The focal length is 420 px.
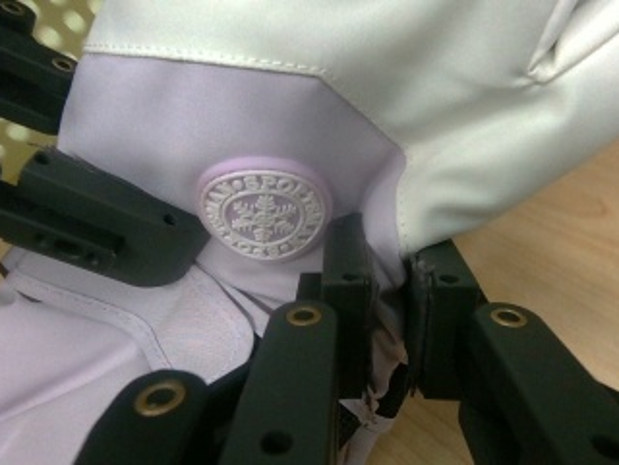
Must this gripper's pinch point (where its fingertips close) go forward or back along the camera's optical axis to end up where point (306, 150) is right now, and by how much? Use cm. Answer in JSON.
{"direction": "back", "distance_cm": 2.6}

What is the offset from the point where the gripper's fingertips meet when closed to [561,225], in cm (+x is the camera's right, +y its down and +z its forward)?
(9.6, -0.9, 6.9)

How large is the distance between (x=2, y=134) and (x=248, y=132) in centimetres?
21.6

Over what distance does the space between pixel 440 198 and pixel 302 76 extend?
36 millimetres

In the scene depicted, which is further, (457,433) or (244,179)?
(457,433)

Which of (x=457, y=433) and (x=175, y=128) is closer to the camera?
(x=175, y=128)

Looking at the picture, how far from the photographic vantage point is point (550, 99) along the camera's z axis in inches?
2.84

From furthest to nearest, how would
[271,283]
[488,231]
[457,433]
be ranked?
1. [488,231]
2. [457,433]
3. [271,283]

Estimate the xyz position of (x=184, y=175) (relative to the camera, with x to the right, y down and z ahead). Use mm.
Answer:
(-26, -12, 90)

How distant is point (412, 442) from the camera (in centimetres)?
15.0

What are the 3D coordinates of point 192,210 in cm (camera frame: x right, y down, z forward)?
(-2.6, -0.5, 9.6)

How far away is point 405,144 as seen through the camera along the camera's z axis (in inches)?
3.34

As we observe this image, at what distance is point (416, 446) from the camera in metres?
0.15

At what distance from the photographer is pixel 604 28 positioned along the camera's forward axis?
64mm

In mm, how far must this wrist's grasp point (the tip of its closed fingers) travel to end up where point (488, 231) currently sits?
99

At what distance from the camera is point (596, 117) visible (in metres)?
0.07

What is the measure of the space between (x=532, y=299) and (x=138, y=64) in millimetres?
162

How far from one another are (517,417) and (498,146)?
0.05 m

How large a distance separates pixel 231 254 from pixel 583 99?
82mm

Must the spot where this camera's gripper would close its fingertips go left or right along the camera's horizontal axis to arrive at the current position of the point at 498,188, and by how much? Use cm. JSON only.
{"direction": "right", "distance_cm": 2.1}

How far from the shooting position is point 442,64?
0.242ft

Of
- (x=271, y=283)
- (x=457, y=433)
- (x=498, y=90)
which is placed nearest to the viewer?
(x=498, y=90)

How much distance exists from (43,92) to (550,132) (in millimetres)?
128

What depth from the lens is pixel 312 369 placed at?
0.186 feet

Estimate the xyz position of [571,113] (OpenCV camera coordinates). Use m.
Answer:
(0.047, -0.021, 0.071)

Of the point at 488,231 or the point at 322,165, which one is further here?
the point at 488,231

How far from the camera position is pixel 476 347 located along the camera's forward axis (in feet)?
0.22
